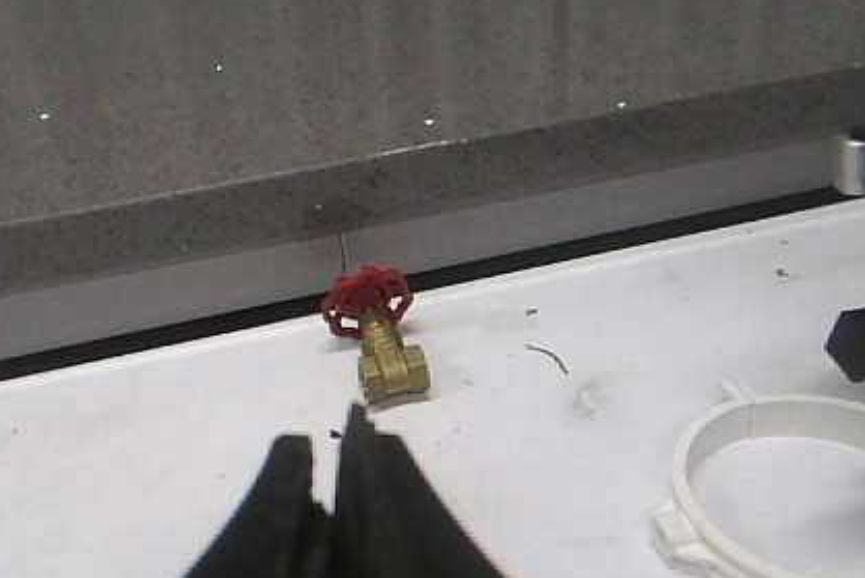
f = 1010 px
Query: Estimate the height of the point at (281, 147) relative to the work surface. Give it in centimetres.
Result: It's 9.4 centimeters up.
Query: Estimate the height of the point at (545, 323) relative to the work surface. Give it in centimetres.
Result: Its height is 0.0 centimeters.
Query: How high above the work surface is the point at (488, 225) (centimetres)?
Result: Its height is 3.1 centimeters.
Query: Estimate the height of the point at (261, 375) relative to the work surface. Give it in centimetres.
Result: It's 0.0 centimeters up.
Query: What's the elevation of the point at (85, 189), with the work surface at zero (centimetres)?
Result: Its height is 9.4 centimeters.
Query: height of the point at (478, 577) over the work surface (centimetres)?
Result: Its height is 26.4 centimeters.
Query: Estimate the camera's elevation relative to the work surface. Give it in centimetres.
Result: It's 33.3 centimeters up.
